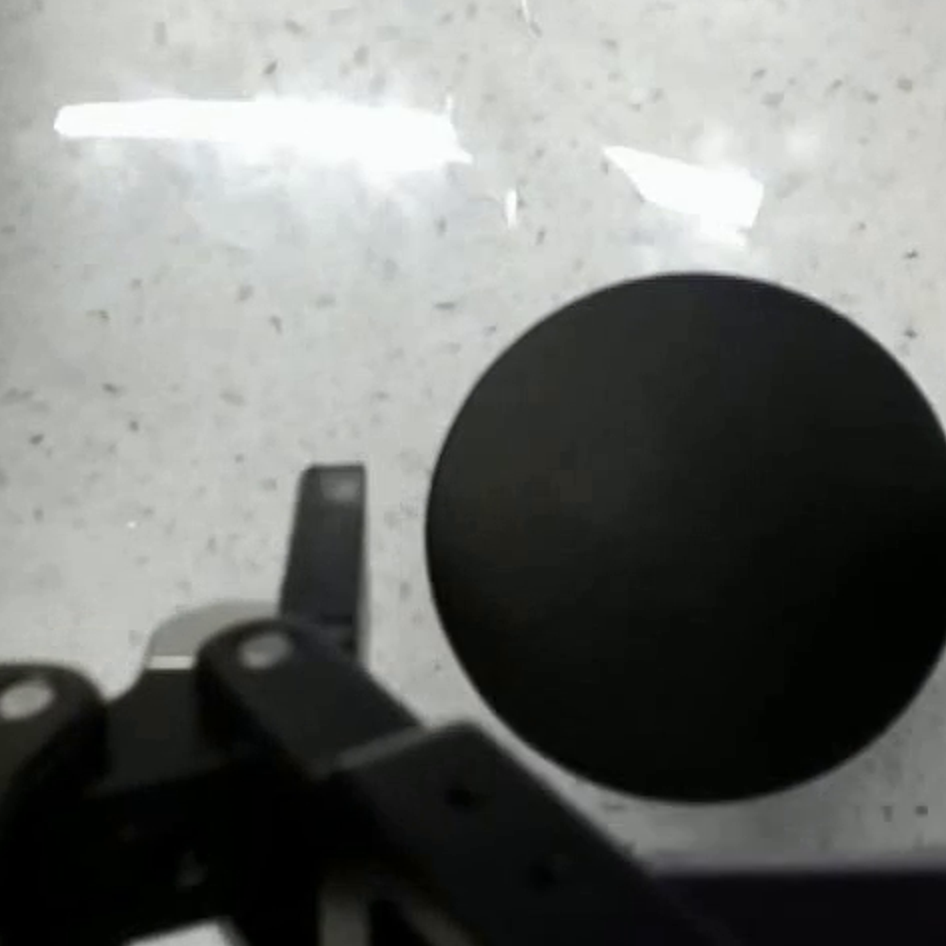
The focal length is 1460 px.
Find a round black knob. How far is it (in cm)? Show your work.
Pixel: (697, 517)
Endpoints: (696, 275), (696, 801)
Size in the image = 801 - 275 = 526 px
Actual size ≈ 5.7 cm
Depth = focal length · actual size / size in the image = 1460 · 5.7 / 526 = 15.8 cm
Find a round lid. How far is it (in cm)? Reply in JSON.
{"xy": [423, 3], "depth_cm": 22.3}
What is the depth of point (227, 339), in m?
0.226
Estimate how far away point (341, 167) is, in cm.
22.5
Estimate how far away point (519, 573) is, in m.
0.158
